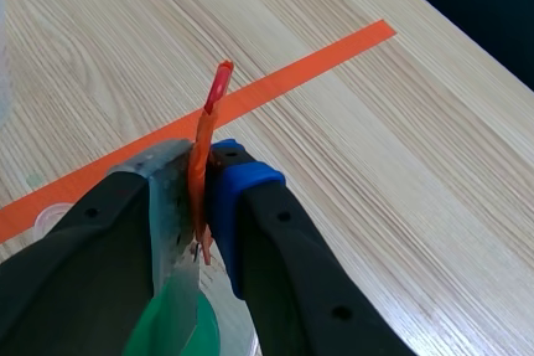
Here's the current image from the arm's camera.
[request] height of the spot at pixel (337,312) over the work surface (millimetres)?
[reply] 212
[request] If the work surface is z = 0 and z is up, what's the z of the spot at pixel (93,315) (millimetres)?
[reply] 190
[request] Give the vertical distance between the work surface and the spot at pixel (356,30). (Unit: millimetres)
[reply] 0
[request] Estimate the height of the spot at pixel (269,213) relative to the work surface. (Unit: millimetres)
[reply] 195
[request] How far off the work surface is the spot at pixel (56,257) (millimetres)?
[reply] 201
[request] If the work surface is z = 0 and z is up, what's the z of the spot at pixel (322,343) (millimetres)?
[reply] 216
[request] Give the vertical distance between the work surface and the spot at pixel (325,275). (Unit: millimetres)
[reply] 208
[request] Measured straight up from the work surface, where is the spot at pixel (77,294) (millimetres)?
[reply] 196
